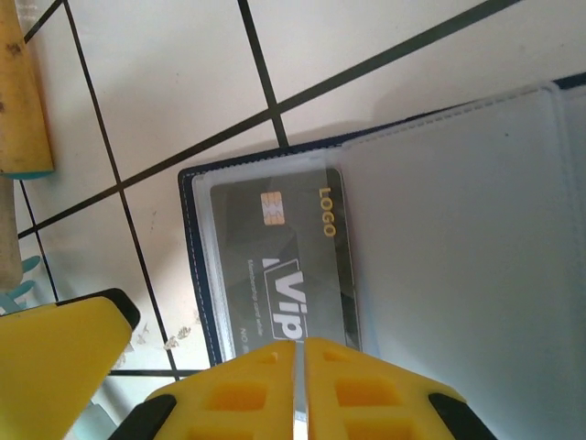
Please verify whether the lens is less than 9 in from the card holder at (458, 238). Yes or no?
Yes

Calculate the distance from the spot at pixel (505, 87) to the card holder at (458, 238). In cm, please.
approx 4 cm

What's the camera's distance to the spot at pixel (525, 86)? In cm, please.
Looks like 9 cm.

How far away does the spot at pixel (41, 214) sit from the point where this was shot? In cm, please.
Estimated at 23 cm.

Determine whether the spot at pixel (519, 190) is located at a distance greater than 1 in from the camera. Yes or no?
Yes

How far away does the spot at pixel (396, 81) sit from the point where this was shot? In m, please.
Somewhere near 0.11 m.

